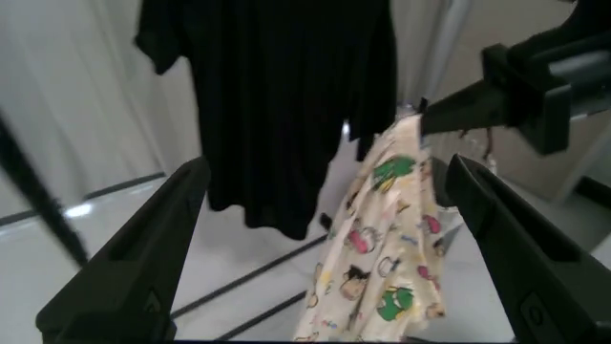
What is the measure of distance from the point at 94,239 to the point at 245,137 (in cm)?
90.7

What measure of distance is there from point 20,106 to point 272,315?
1.080 meters

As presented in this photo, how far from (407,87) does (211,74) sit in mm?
1745

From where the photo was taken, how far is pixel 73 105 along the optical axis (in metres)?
1.118

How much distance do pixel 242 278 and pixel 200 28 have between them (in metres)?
0.814

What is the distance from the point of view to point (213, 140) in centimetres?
68.9

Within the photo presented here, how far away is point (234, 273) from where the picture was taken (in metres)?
1.081

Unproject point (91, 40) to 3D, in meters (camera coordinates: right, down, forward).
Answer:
(-0.721, -0.457, 1.044)

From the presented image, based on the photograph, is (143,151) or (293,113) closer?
(293,113)

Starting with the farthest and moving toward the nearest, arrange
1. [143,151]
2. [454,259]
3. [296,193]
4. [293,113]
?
[143,151]
[454,259]
[296,193]
[293,113]

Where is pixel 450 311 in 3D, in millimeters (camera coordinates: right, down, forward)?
(485, 453, 1013)

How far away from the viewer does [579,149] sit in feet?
4.220

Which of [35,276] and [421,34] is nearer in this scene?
[35,276]

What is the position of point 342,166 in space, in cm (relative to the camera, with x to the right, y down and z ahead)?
(20.3, -3.9, 159.4)

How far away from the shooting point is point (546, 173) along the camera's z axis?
1.413 meters

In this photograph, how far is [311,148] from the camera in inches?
25.59

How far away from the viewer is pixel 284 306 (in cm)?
99.7

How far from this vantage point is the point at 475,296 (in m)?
1.051

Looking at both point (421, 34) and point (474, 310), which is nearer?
point (474, 310)

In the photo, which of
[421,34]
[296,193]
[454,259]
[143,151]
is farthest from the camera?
[421,34]

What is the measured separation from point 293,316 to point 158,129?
3.088 feet

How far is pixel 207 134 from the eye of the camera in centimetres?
68.3

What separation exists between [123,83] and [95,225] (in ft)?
1.865
